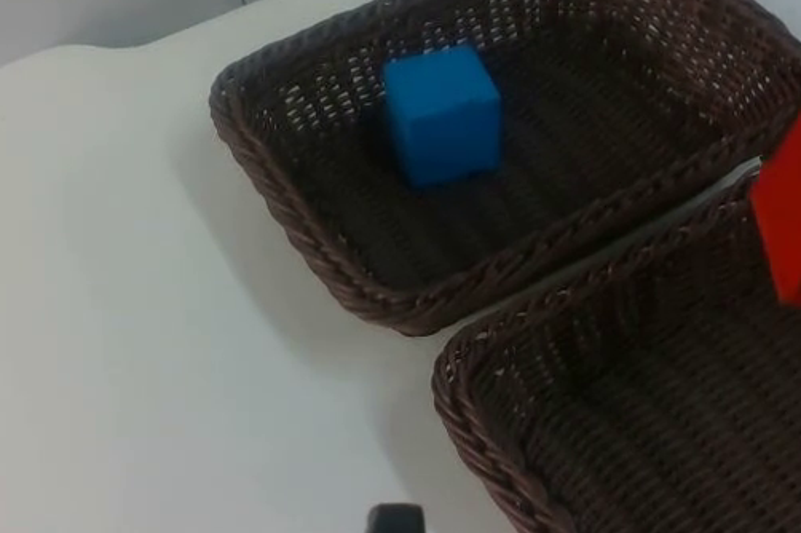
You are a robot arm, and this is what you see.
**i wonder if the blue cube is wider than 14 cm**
no

